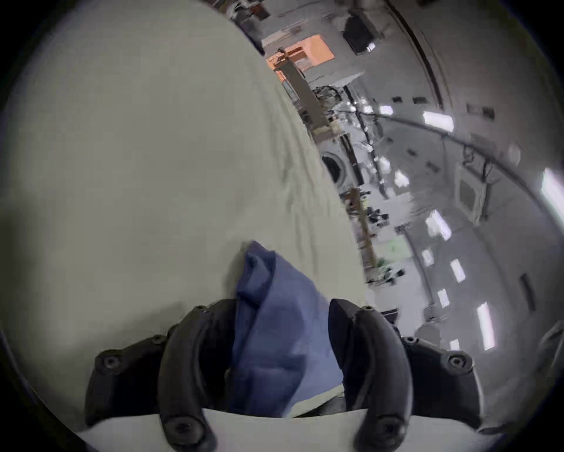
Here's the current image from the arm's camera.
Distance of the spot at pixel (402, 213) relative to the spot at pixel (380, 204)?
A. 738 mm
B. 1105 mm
B
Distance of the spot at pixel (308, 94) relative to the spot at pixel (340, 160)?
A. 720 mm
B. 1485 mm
A
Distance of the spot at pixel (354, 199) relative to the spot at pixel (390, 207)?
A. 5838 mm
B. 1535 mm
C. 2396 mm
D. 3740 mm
A
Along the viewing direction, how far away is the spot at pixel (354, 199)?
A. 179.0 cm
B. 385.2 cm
A
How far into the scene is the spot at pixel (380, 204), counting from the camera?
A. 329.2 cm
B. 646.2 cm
B
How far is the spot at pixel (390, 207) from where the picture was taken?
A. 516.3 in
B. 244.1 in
B
